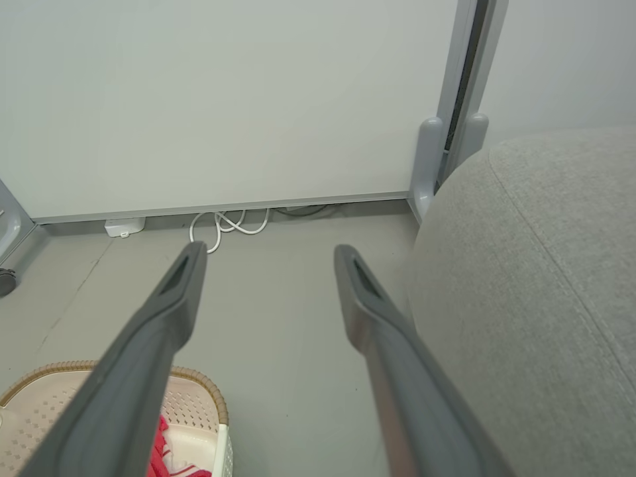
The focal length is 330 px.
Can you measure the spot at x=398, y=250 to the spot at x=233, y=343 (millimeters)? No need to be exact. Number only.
391
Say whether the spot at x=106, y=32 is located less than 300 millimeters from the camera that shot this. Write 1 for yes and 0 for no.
0
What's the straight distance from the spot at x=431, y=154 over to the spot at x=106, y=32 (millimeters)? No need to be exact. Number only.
623
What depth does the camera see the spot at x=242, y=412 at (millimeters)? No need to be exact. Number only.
476
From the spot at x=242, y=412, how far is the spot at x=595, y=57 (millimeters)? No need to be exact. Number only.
804
